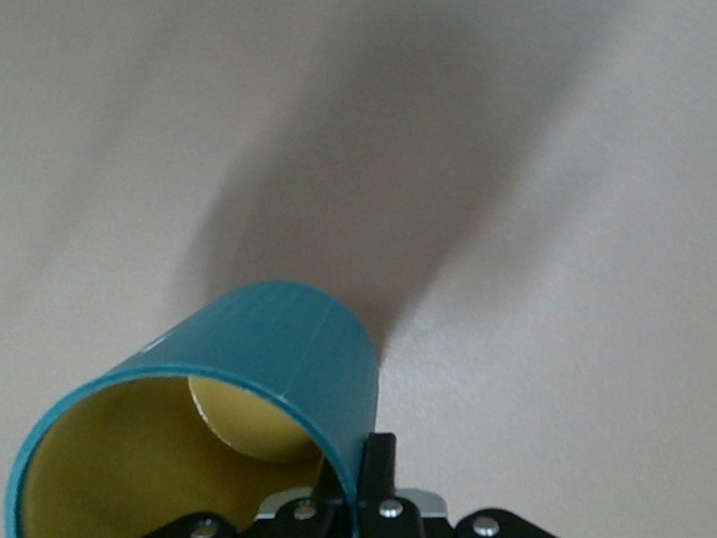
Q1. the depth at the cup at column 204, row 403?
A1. 21.7 cm

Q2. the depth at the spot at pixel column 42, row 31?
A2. 22.8 cm

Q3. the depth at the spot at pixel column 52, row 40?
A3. 22.8 cm

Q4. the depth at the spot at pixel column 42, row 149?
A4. 23.7 cm

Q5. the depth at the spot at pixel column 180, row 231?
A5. 23.7 cm

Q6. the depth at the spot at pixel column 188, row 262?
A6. 23.9 cm

